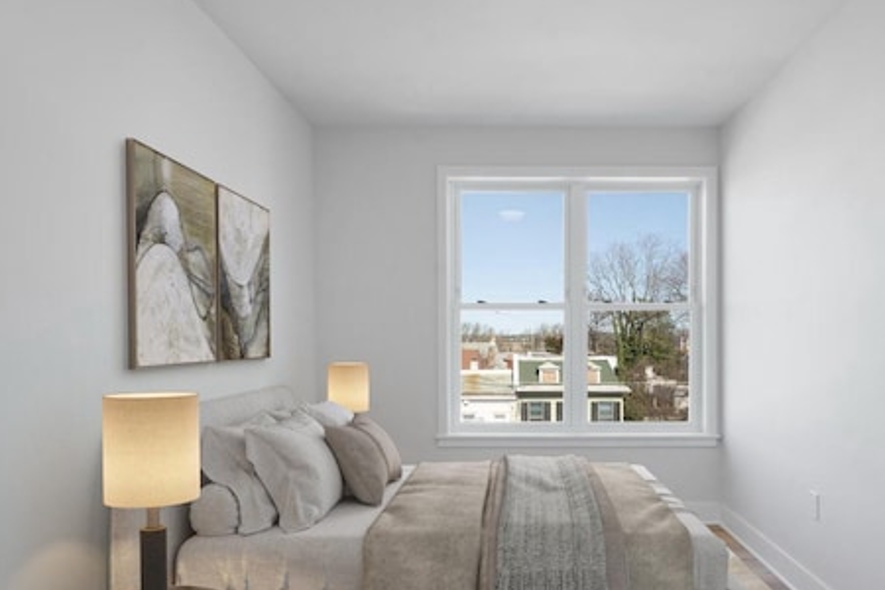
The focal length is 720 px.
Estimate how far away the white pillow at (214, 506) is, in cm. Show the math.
Opposite edges: (214, 483), (214, 536)
Physical size ~ 19.3 cm
Apparent size = 536 - 483 = 53 px
Depth = focal length * physical size / apparent size = 720 * 19.3 / 53 = 262.2 cm
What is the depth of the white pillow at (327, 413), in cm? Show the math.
Opposite edges: (306, 413), (352, 411)
Physical size ~ 22.7 cm
Apparent size = sqrt((352 - 306)**2 + (413 - 411)**2) = 46 px
Depth = focal length * physical size / apparent size = 720 * 22.7 / 46 = 355.3 cm
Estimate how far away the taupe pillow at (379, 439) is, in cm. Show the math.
Opposite edges: (356, 413), (401, 476)
Physical size ~ 36.8 cm
Apparent size = sqrt((401 - 356)**2 + (476 - 413)**2) = 77 px
Depth = focal length * physical size / apparent size = 720 * 36.8 / 77 = 344.1 cm
